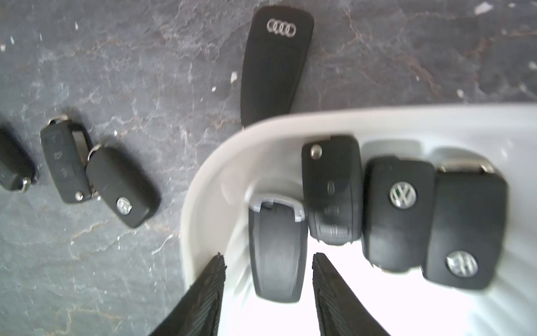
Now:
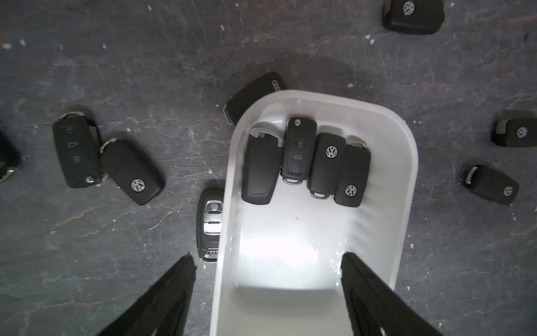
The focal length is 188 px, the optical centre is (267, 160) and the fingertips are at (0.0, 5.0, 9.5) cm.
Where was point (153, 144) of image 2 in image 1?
[143, 151]
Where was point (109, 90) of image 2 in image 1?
[90, 84]
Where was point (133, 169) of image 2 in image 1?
[116, 185]
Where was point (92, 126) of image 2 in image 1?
[77, 131]
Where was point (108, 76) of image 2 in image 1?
[86, 66]
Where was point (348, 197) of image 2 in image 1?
[457, 279]
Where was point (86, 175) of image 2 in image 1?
[75, 190]
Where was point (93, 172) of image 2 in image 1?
[81, 188]
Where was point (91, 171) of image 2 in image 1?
[79, 186]
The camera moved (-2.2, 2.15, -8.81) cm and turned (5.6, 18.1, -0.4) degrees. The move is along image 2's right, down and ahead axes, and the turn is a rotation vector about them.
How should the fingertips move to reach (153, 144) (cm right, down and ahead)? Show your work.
Match in image 1: (143, 151)
Lens distortion: small
With the camera's turn undone = (143, 151) rotated by (-5.6, -18.1, 0.4) degrees = (31, 168)
Shift in x = 31 - 153 = -122 px
Pixels from centre = 31 - 267 = -236 px
Depth = (focal length × move right - pixels from centre × move ahead) / shift = (188 × (-2.2) - (-236) × (-8.81)) / (-122) = (-413.6 - 2079.16) / (-122) = -2492.76 / (-122) = 20.4 cm
Right of the camera = (x - centre x) × depth / focal length = (153 - 267) × 20.4 / 188 = -12.4 cm
Down from the camera = (y - centre y) × depth / focal length = (144 - 160) × 20.4 / 188 = -1.7 cm
From the fingertips = (right, down, depth) - fingertips = (-12.4, -1.7, 20.4) - (0.0, 5.0, 9.5) = (-12.4, -6.7, 10.9) cm
Between the fingers? no
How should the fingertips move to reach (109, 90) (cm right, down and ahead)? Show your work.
Match in image 1: (90, 84)
Lens distortion: small
With the camera's turn undone = (90, 84) rotated by (-5.6, -18.1, 0.4) degrees = (-61, 71)
Shift in x = -61 - 109 = -170 px
Pixels from centre = -61 - 267 = -328 px
Depth = (focal length × move right - pixels from centre × move ahead) / shift = (188 × (-2.2) - (-328) × (-8.81)) / (-170) = (-413.6 - 2889.68) / (-170) = -3303.28 / (-170) = 19.4 cm
Right of the camera ≈ -16.4 cm
Down from the camera ≈ -6.8 cm
From the fingertips = (right, down, depth) - fingertips = (-16.4, -6.8, 19.4) - (0.0, 5.0, 9.5) = (-16.4, -11.8, 9.9) cm
Between the fingers? no
